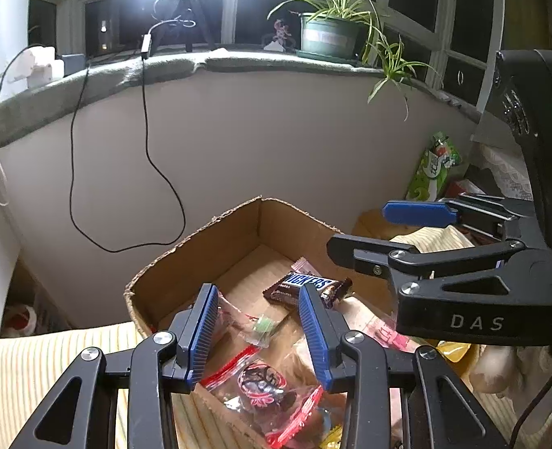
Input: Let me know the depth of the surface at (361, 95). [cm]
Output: 50.3 centimetres from the camera.
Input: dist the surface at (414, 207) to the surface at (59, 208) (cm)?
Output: Close to 55.0 centimetres.
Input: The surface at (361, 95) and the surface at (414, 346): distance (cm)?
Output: They're about 52.6 centimetres apart.
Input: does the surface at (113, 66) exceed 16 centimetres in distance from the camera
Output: yes
